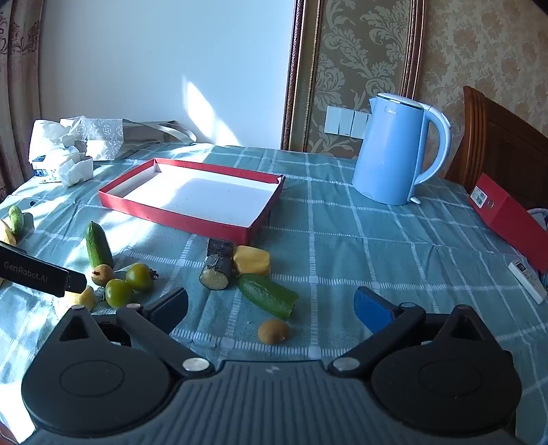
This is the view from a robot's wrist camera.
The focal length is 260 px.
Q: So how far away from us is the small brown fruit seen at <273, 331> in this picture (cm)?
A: The camera is 23.7 cm from the small brown fruit seen at <273, 331>.
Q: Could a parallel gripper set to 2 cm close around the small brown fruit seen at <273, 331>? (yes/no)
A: no
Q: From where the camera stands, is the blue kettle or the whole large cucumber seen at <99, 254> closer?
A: The whole large cucumber, it seems.
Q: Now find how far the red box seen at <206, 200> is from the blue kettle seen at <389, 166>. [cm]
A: Around 37.7 cm, point to point.
